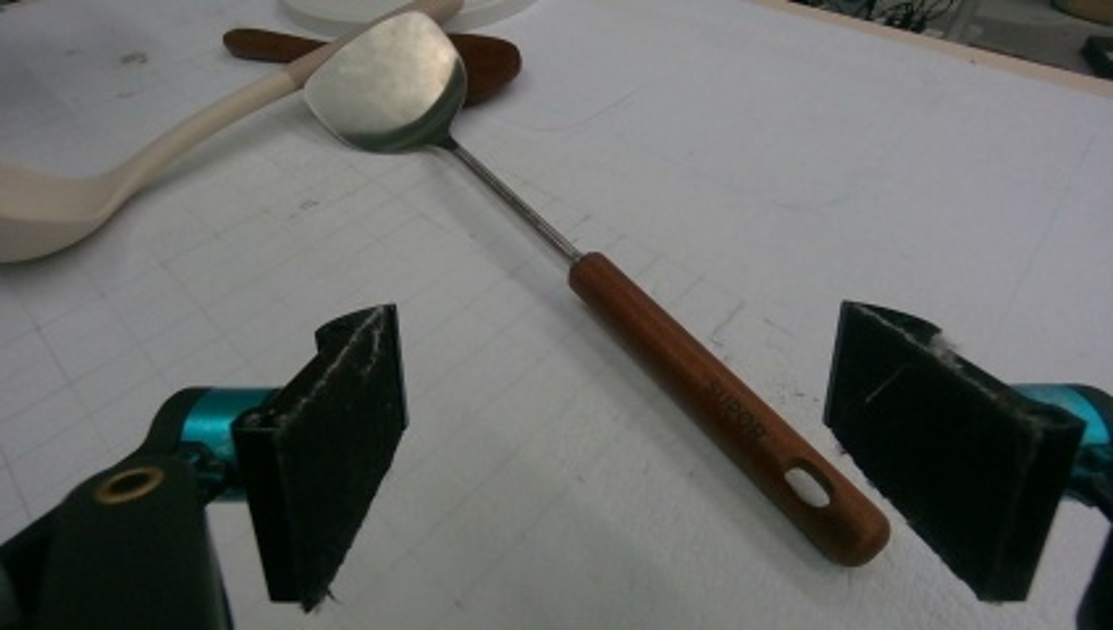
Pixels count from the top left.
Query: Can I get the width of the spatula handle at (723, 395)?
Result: 1.8 cm.
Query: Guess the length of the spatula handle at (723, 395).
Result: 12.4 cm.
